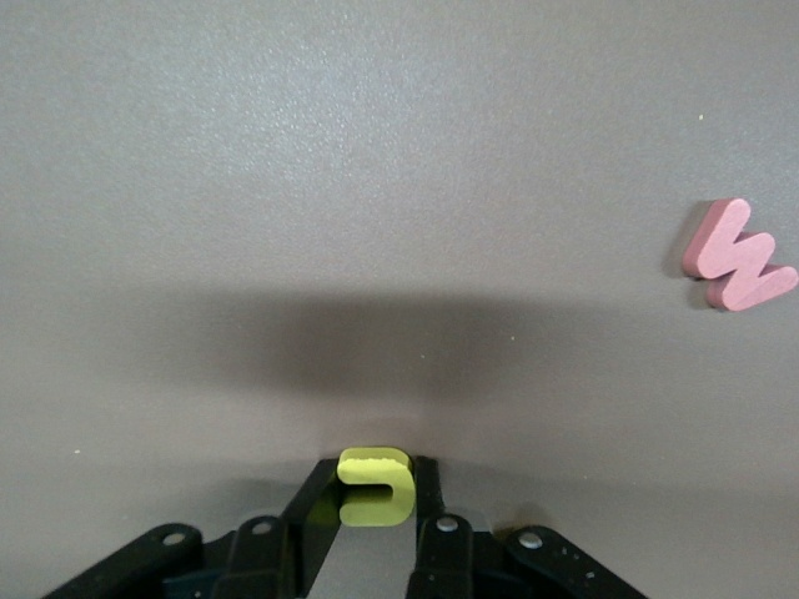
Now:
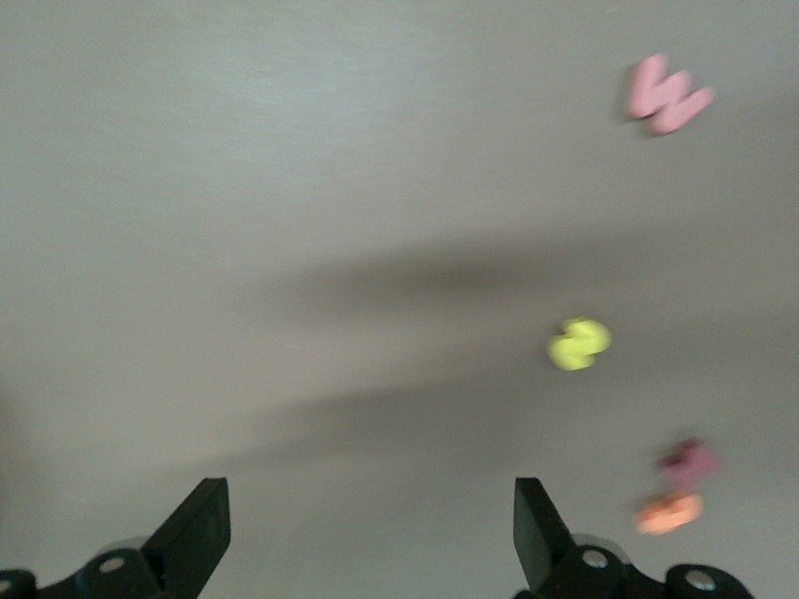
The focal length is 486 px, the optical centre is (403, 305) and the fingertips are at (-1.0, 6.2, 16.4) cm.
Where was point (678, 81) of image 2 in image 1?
[761, 246]
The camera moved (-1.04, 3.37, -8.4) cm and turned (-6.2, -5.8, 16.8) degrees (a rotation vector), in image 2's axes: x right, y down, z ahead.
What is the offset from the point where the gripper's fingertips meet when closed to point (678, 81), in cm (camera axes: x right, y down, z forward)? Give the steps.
Match in image 1: (761, 246)
Lens distortion: small
Without the rotation = (761, 246) rotated by (6.2, 5.8, -16.8) degrees = (811, 63)
Parallax in x = 811 - 678 = 133 px
Pixels from centre = 811 - 403 = 408 px
Depth = (focal length * move right - pixels from centre * move ahead) / parallax = (486 * (-1.04) - 408 * (-8.4)) / 133 = (-505.44 - (-3427.2)) / 133 = 2921.76 / 133 = 22.0 cm
Right of the camera ≈ 12.6 cm
Down from the camera ≈ -10.3 cm
From the fingertips = (right, down, depth) - fingertips = (12.6, -10.3, 22.0) - (-1.0, 6.2, 16.4) = (13.6, -16.5, 5.6) cm
Between the fingers? no
